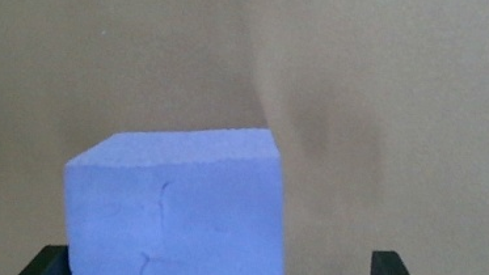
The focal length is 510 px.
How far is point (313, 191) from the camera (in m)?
0.195
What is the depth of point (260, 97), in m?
0.195
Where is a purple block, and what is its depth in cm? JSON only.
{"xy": [176, 212], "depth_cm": 13.6}
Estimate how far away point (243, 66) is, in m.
0.196
